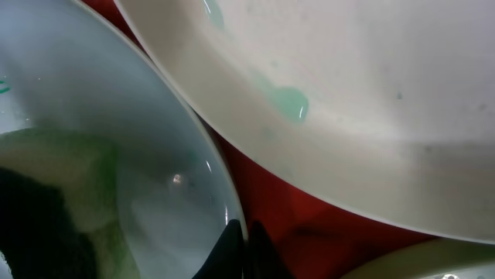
what move, relative to the hand itself, reaches the white plate near [349, 101]
In inches, please.

Should be 1.3 inches right, 2.0 inches up and 0.1 inches forward.

